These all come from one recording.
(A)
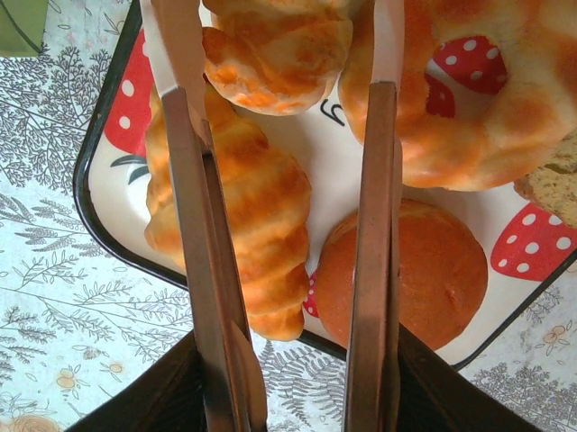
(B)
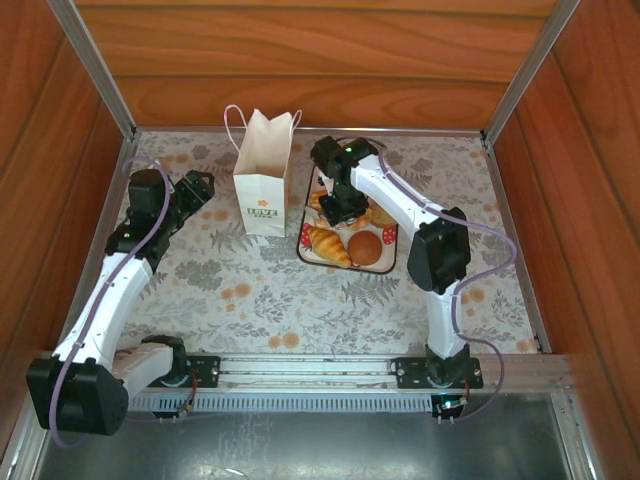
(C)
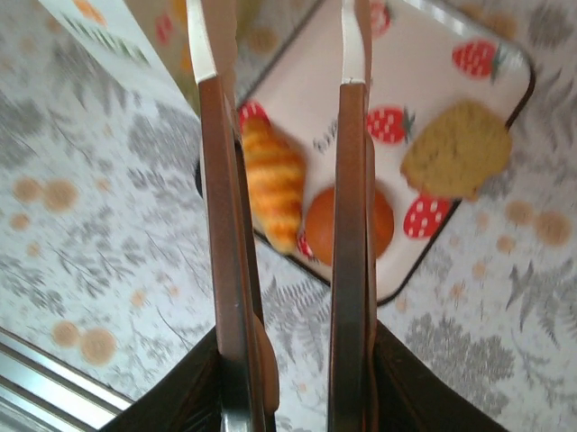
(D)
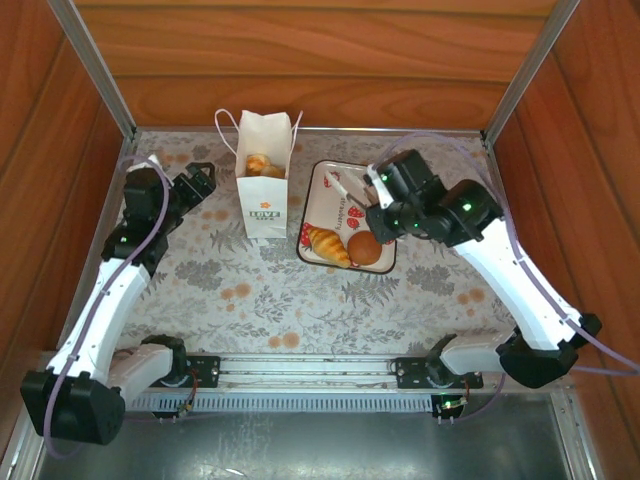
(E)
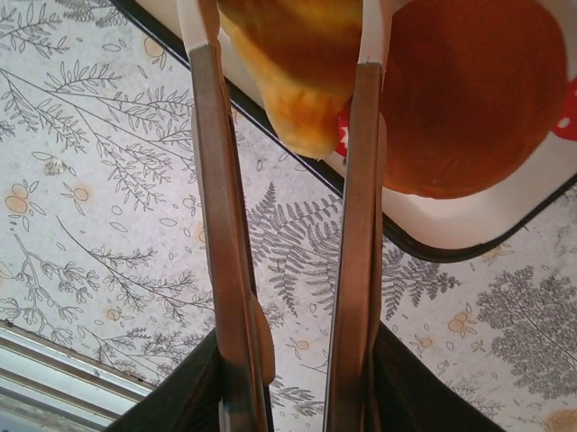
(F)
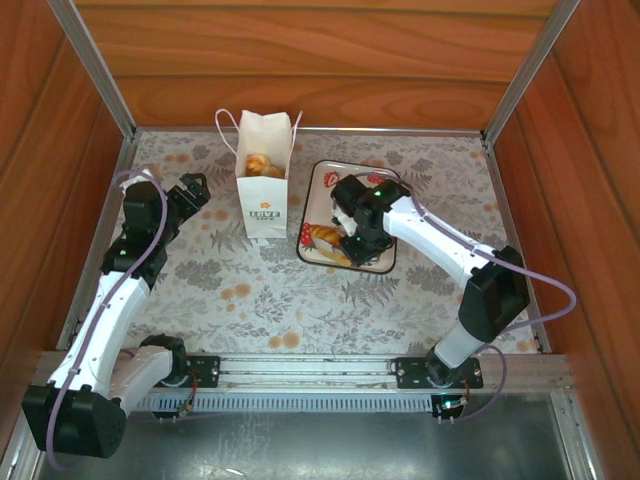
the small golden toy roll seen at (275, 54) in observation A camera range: 131 mm
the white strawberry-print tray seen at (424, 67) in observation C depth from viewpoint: 417 mm
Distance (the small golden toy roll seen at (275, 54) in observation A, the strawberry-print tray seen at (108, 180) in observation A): 114 mm
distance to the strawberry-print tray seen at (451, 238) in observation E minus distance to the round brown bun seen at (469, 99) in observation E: 68 mm
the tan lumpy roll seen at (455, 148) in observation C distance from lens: 372 mm
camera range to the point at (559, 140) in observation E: 187 mm
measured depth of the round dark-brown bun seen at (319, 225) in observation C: 352 mm
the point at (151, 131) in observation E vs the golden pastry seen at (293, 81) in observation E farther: the point at (151, 131) in observation E
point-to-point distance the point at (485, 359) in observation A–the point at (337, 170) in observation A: 185 mm
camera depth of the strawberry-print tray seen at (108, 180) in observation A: 186 mm
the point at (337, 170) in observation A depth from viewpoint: 191 mm
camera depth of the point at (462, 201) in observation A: 200 mm
